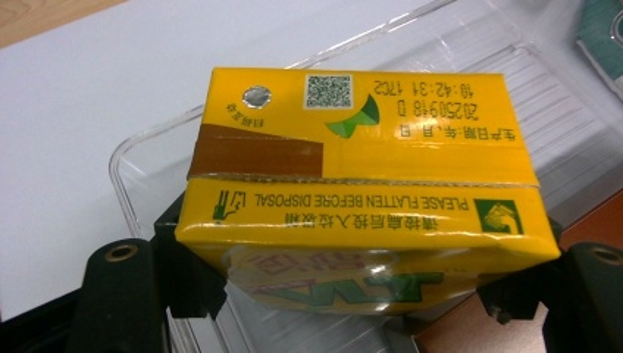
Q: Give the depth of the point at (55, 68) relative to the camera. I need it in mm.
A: 228mm.
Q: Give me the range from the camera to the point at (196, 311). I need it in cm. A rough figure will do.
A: 8cm.
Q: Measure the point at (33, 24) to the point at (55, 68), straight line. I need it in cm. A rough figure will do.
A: 9cm.
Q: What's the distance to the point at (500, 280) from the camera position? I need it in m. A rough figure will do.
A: 0.08m.
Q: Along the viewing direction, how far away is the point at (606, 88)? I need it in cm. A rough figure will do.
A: 21cm.
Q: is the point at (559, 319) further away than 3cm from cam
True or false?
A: True.
